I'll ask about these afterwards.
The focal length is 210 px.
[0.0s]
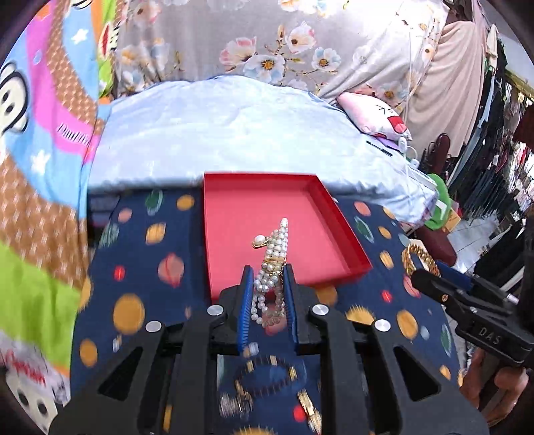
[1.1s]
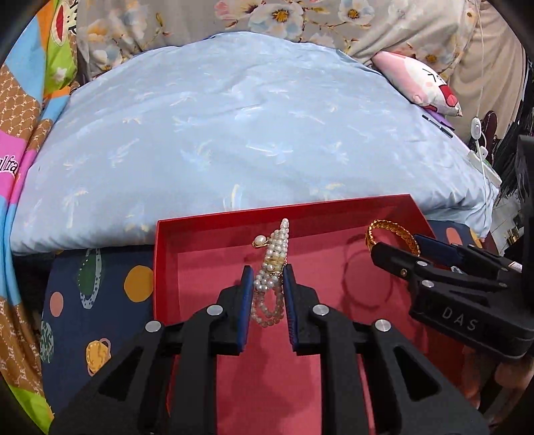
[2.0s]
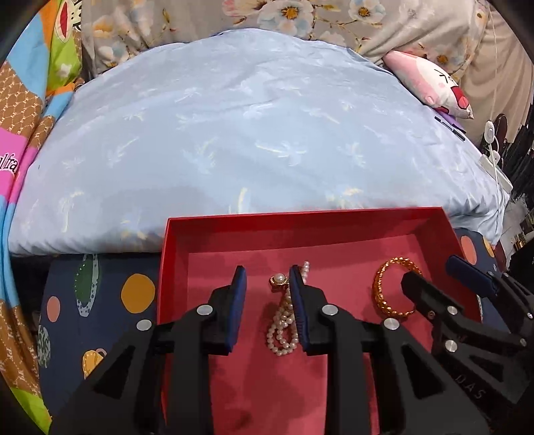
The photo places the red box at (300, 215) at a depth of 14.0 cm.
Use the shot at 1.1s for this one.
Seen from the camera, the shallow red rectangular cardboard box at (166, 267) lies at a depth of 13.8 cm.
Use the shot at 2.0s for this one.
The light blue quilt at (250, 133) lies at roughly 20.6 cm from the camera.
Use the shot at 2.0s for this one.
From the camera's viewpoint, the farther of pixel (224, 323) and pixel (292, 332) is pixel (292, 332).
